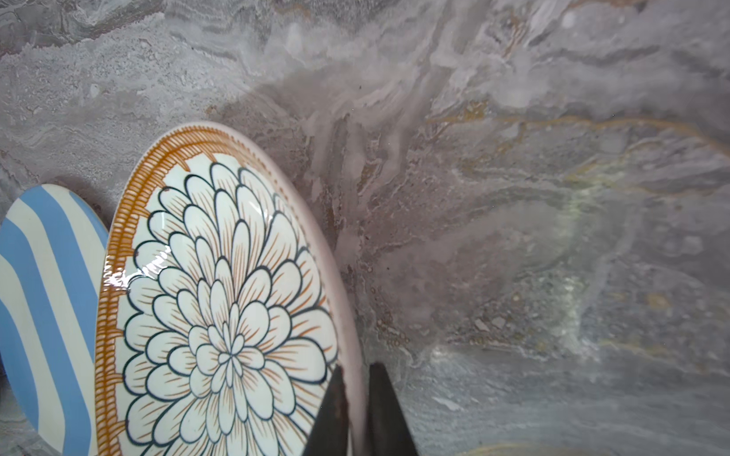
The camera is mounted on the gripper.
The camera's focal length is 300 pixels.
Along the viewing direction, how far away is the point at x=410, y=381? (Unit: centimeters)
14.7 cm
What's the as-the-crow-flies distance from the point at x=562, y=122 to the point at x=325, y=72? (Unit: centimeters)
10.8 cm
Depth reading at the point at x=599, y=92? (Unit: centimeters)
11.1 cm
